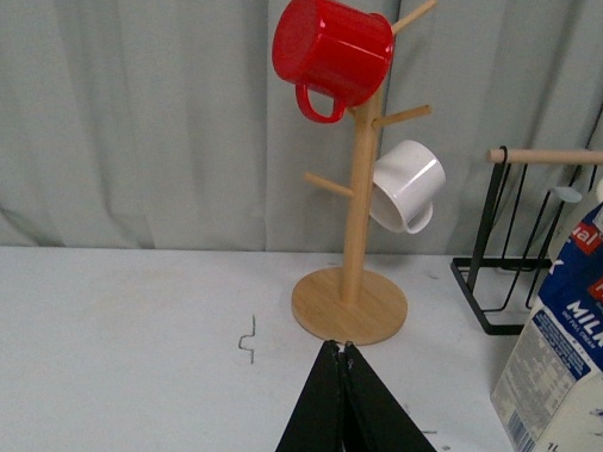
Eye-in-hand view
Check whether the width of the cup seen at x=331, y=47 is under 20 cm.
yes
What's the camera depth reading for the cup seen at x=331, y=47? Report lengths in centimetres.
33.8 cm
